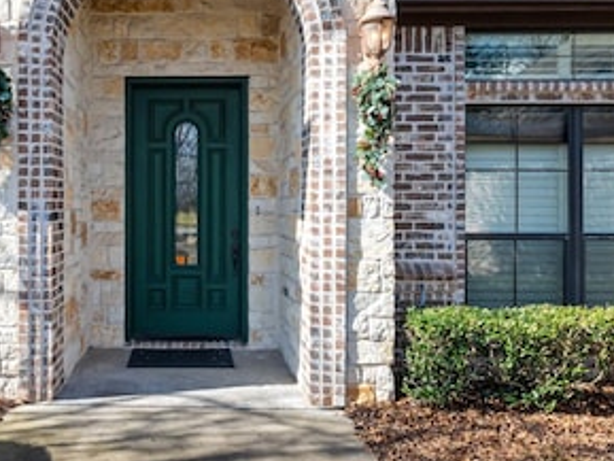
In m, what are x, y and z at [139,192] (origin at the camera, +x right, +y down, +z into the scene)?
(-1.68, -0.38, 6.58)

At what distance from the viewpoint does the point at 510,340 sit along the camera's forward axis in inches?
212

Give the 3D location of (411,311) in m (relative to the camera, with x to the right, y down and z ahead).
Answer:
(0.77, 0.61, 5.60)

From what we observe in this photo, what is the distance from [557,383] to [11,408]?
13.2ft

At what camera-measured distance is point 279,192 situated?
6.60 m

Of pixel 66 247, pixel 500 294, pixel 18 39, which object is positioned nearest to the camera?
pixel 18 39

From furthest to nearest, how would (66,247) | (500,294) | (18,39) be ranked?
1. (500,294)
2. (66,247)
3. (18,39)

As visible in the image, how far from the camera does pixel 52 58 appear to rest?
4.88 meters

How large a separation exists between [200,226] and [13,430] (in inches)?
110

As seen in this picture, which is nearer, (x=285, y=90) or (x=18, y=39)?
(x=18, y=39)

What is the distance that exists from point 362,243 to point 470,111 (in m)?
2.00

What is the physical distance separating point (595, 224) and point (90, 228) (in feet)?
15.5

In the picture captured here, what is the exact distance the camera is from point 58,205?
5185 mm

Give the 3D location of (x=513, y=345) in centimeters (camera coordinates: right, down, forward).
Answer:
(145, 81, 540)

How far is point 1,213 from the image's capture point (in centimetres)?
487

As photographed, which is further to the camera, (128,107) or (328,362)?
(128,107)

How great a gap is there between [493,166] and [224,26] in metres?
2.84

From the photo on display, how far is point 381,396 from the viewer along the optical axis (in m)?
5.43

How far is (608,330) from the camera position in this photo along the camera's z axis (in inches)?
218

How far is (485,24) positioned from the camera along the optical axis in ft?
20.6

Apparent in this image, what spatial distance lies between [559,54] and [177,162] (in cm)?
367

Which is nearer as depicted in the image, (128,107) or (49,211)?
(49,211)

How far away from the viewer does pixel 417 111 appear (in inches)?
242
